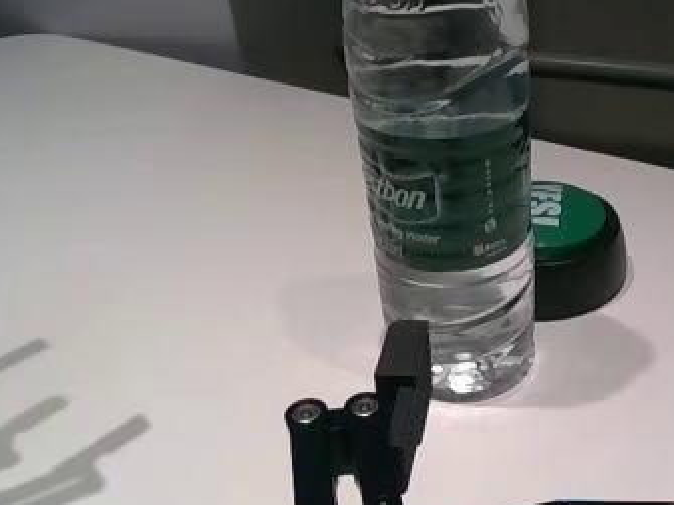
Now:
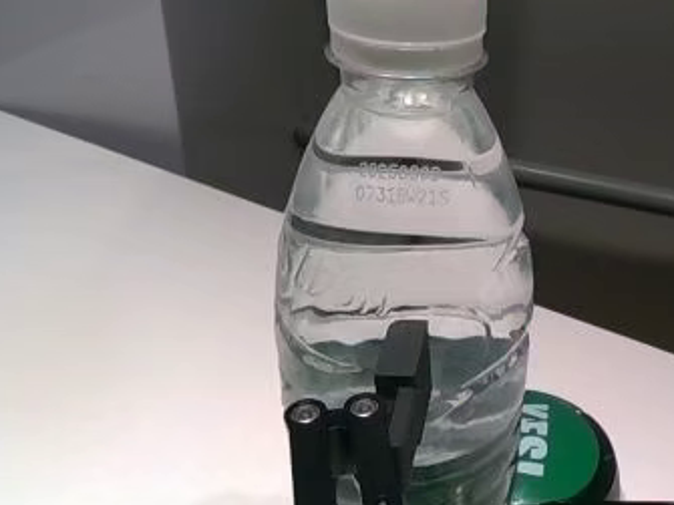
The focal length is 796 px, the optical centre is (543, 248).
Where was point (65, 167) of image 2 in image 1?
[143, 74]
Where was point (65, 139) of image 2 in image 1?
[139, 54]
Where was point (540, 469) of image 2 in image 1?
[556, 222]
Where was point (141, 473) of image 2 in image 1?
[243, 265]
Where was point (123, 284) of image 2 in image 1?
[207, 150]
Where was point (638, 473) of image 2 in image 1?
[644, 247]
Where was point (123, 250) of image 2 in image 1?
[202, 127]
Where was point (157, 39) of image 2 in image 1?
out of view
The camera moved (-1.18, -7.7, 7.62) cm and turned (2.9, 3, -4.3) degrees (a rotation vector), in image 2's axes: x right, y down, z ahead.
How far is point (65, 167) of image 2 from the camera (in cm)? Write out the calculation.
Same point in image 1: (143, 74)
Lens distortion: small
With the camera's turn undone = (143, 74) rotated by (-2.9, -3, 4.3) degrees = (107, 80)
Shift in y = 80 − 167 = -87 px
Pixels from centre = 80 − 248 = -168 px
Depth = (focal length × move down − pixels from centre × move ahead) ÷ shift = (796 × (-7.7) − (-168) × 7.62) ÷ (-87) = (-6129.2 − (-1280.16)) ÷ (-87) = -4849.04 ÷ (-87) = 55.7 cm
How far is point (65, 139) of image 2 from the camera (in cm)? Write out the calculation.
Same point in image 1: (139, 54)
Lens distortion: small
With the camera's turn undone = (139, 54) rotated by (-2.9, -3, 4.3) degrees = (105, 60)
Shift in y = 60 − 139 = -79 px
Pixels from centre = 60 − 248 = -188 px
Depth = (focal length × move down − pixels from centre × move ahead) ÷ shift = (796 × (-7.7) − (-188) × 7.62) ÷ (-79) = (-6129.2 − (-1432.56)) ÷ (-79) = -4696.64 ÷ (-79) = 59.5 cm
